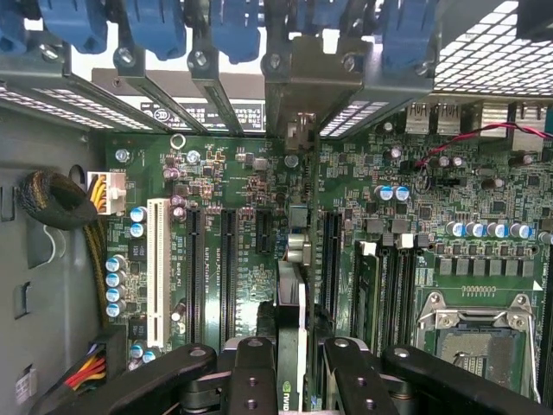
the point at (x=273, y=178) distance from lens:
20.4 cm
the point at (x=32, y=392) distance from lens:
15.5 cm
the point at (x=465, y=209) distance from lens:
20.8 cm
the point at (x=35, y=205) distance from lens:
13.9 cm
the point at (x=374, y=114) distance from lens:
12.8 cm
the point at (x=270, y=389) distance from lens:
8.0 cm
